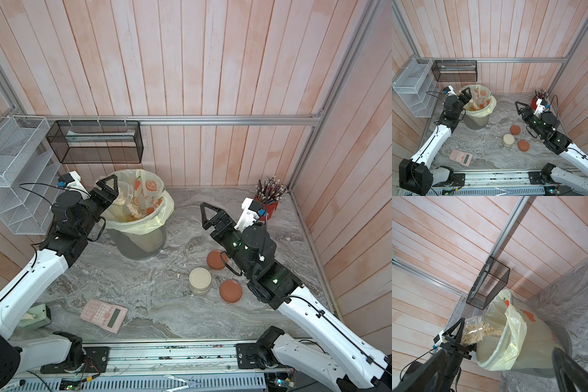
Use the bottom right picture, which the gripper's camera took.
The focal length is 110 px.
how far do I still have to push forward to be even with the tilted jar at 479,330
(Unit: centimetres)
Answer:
20.3 centimetres
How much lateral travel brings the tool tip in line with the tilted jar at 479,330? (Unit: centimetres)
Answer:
Left 7.2 centimetres
